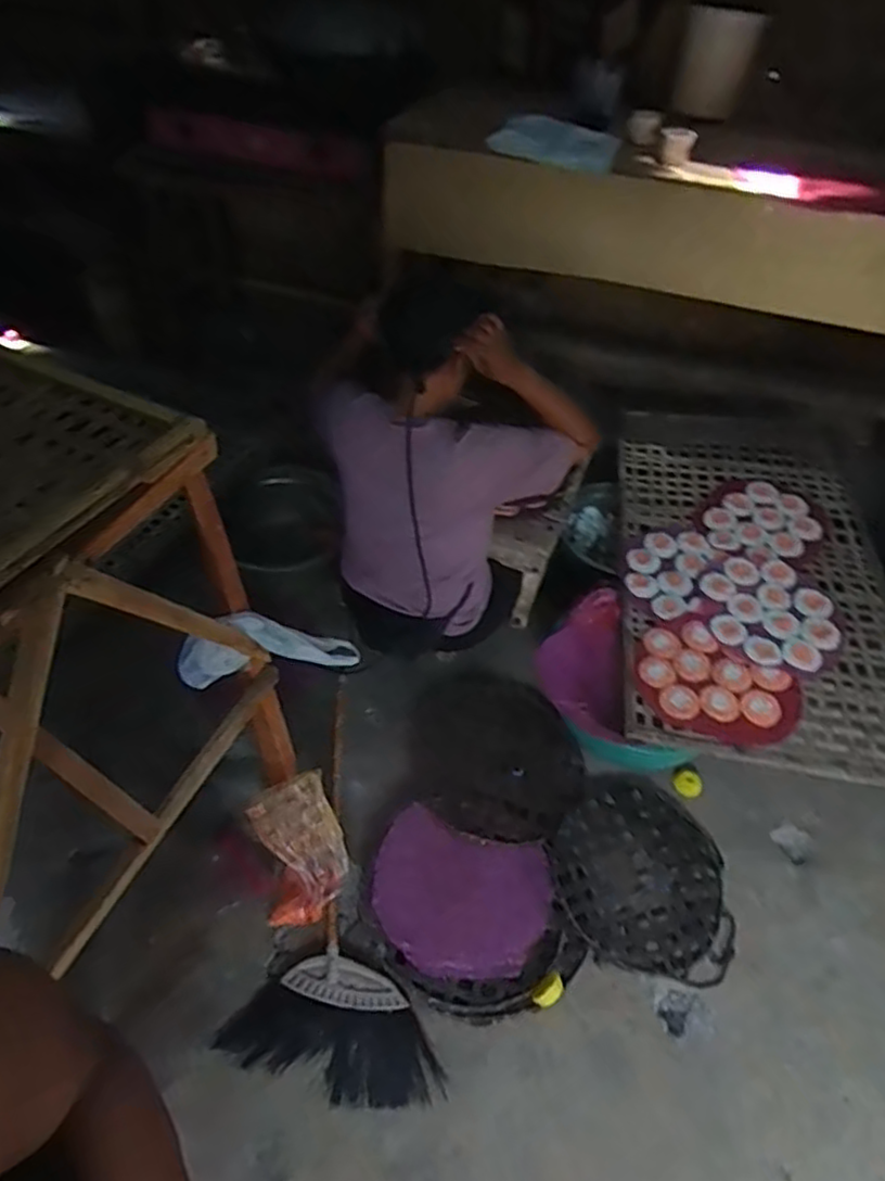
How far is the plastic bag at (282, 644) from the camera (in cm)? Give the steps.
Edge pixels: (176, 669), (354, 645)
Actual size ≈ 29.2 cm
Apparent size = √((354 − 176)² + (669 − 645)²) = 180 px
Focal length ≈ 730 px
Distance from the camera = focal length × actual size ÷ apparent size = 730 × 29.2 ÷ 180 = 118.4 cm
